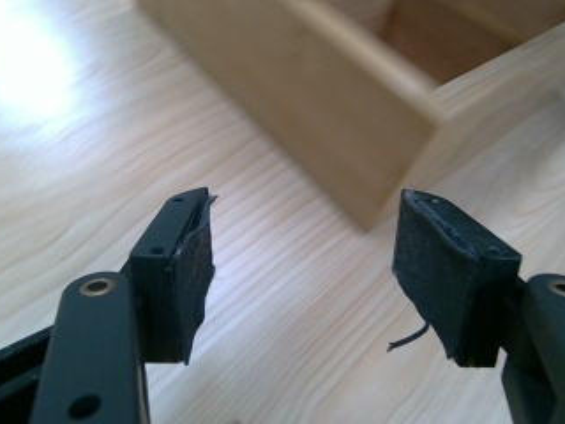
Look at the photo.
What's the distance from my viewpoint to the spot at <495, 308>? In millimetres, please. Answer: Roughly 74 mm
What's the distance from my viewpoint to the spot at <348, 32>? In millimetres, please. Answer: Roughly 153 mm
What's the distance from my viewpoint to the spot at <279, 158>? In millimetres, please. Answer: Roughly 210 mm
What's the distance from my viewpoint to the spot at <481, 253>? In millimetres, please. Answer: Roughly 73 mm
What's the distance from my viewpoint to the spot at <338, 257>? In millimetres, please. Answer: Roughly 181 mm
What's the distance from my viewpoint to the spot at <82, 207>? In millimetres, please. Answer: Roughly 171 mm
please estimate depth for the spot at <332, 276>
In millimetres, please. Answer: Roughly 175 mm
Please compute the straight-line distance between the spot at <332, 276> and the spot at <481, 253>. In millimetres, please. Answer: Roughly 106 mm
